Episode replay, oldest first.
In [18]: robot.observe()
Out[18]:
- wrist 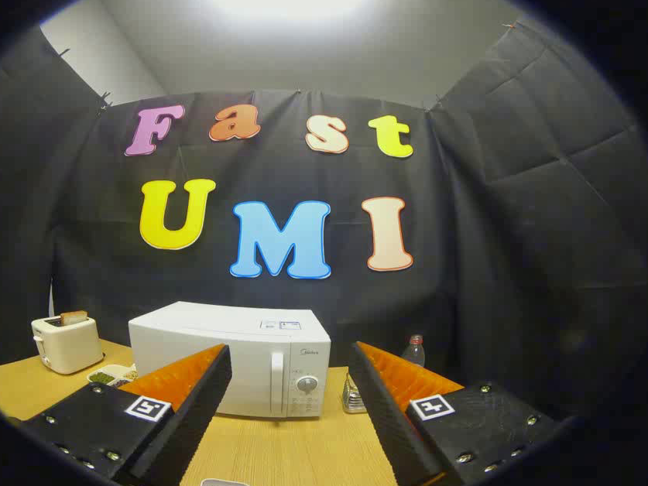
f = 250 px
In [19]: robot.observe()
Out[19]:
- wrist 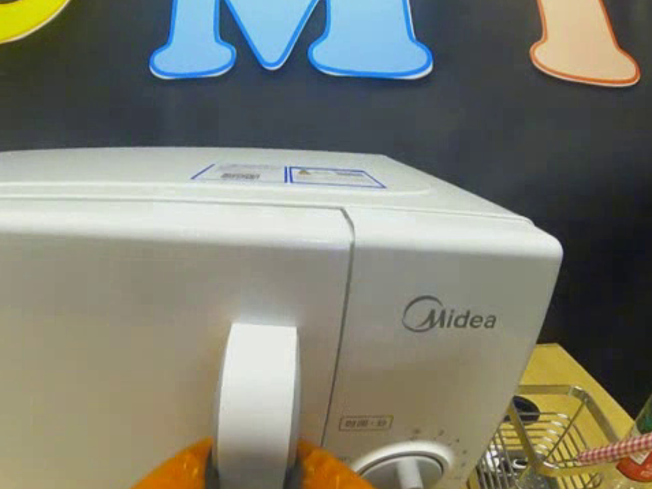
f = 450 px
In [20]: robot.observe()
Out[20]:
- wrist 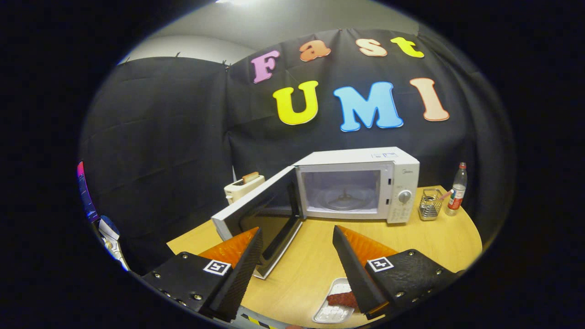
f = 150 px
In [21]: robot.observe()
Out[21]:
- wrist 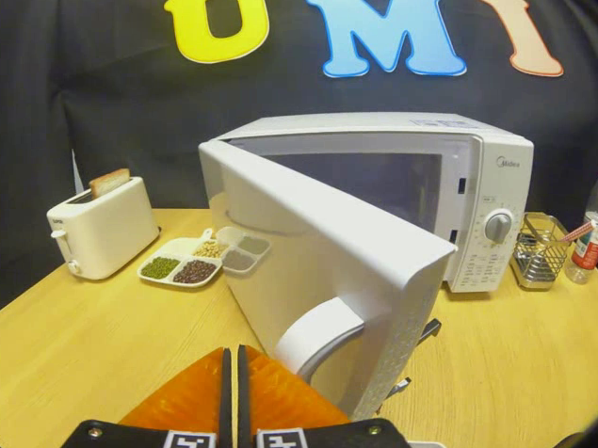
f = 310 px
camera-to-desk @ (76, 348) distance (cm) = 31.4
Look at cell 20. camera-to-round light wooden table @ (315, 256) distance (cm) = 34.6
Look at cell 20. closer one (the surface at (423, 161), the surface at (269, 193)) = surface at (269, 193)
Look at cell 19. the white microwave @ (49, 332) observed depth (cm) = 11.3
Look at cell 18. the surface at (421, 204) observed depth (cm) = 89.2
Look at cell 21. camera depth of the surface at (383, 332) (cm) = 11.6
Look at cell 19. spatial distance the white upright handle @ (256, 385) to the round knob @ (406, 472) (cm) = 7.4
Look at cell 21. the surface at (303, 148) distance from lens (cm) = 33.7
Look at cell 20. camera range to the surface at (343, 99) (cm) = 70.8
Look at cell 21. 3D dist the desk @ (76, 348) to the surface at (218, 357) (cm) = 35.1
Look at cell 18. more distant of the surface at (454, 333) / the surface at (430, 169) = surface at (430, 169)
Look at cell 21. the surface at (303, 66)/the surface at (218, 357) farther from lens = surface at (303, 66)
